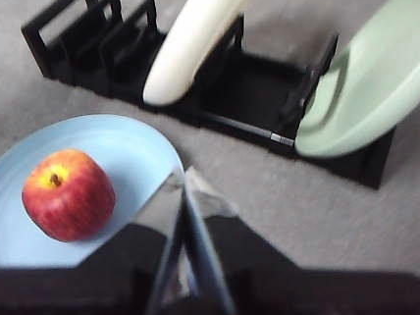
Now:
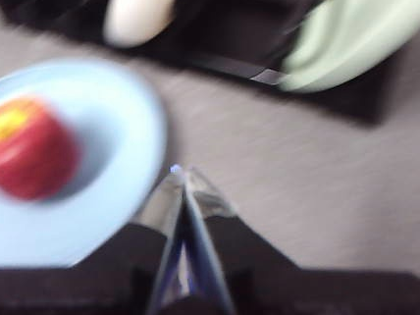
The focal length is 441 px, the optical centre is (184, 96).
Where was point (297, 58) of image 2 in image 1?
[307, 123]
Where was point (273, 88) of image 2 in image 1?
[285, 147]
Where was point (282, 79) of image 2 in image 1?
[292, 141]
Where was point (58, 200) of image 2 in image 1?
[95, 240]
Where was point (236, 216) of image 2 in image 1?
on the gripper
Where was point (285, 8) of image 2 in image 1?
[296, 74]
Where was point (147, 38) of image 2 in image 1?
[175, 99]
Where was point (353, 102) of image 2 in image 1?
[355, 165]
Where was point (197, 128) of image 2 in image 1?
[217, 180]
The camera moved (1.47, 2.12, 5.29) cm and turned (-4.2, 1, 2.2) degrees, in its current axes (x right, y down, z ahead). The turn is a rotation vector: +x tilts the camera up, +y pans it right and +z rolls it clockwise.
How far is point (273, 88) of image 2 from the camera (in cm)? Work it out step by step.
Match in image 1: (285, 147)
Lens distortion: small
Corrected for the turn = (285, 147) rotated by (4.2, -1, -2.2) degrees = (278, 111)
Shift in y = 111 - 88 = 23 px
Pixels from centre = 111 - 96 = 15 px
Depth = (focal length * move down - pixels from centre * move ahead) / shift = (441 * 2.12 - 15 * 5.29) / 23 = (934.92 - 79.35) / 23 = 855.57 / 23 = 37.2 cm
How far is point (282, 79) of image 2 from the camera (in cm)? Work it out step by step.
Match in image 1: (292, 141)
Lens distortion: small
Corrected for the turn = (292, 141) rotated by (4.2, -1, -2.2) degrees = (284, 104)
Shift in y = 104 - 79 = 25 px
Pixels from centre = 104 - 96 = 8 px
Depth = (focal length * move down - pixels from centre * move ahead) / shift = (441 * 2.12 - 8 * 5.29) / 25 = (934.92 - 42.32) / 25 = 892.6 / 25 = 35.7 cm
